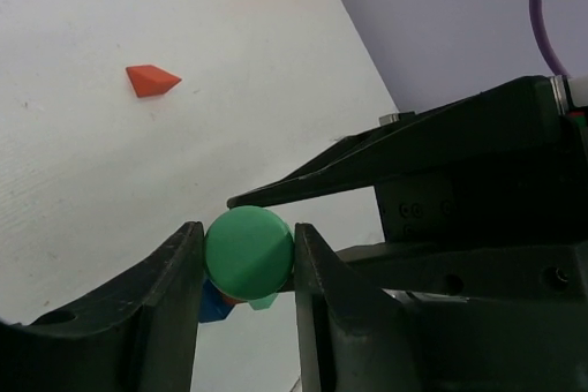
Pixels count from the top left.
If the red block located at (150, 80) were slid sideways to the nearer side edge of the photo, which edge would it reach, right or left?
left
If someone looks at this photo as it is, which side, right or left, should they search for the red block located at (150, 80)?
left
